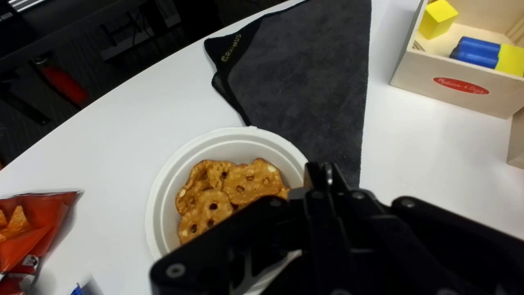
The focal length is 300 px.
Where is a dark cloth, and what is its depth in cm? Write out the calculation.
Location: (290, 79)
Edge pixels: (213, 86), (366, 93)
Span in the image = √((366 − 213)² + (93 − 86)²) = 153 px
Real span ≈ 18.7 cm
Distance from the camera = focal length × real span / span in the image = 300 × 18.7 / 153 = 36.7 cm
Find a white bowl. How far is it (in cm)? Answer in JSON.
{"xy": [239, 144], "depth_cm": 29.7}
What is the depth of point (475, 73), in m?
0.302
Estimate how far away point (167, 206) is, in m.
0.276
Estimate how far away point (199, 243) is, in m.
0.096
